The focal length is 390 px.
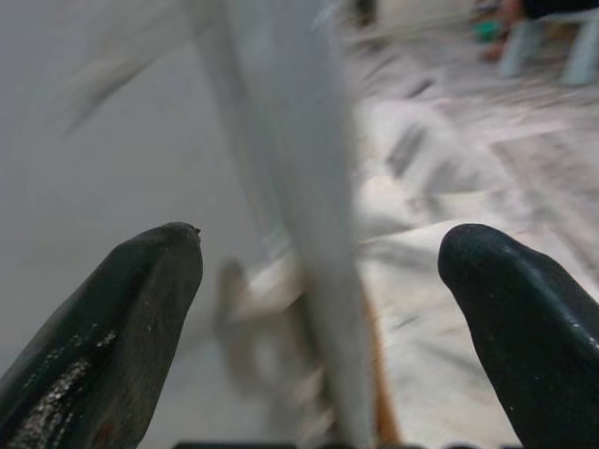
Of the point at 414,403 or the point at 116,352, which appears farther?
the point at 414,403

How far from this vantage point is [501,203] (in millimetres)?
1076

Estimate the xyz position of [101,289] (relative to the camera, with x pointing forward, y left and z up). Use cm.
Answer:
(6.7, 3.4, -1.1)

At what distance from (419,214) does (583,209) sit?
425 mm

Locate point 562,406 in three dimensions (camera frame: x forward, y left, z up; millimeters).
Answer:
(62, -42, -29)

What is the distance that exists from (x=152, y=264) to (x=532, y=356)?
70 millimetres

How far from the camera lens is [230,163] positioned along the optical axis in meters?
0.156

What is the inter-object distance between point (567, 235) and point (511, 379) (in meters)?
1.117

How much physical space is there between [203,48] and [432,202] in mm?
1062

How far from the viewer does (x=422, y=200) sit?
1117 millimetres

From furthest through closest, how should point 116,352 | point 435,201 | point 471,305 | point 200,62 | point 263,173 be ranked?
point 435,201
point 263,173
point 200,62
point 471,305
point 116,352

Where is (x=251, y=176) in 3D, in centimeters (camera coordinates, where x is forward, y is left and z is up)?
(16.0, 2.0, 2.0)

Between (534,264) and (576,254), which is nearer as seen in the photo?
(534,264)

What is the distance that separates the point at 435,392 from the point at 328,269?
2.610 feet

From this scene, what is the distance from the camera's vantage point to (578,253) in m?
0.959

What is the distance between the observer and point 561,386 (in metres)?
0.062

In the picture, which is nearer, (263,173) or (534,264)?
(534,264)

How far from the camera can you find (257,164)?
15.7cm

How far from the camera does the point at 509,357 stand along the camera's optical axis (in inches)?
2.94

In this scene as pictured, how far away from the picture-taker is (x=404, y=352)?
0.887 meters

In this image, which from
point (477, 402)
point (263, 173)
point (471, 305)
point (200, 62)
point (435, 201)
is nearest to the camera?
point (471, 305)

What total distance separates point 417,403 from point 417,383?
41 millimetres

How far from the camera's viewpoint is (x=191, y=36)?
12.5 centimetres
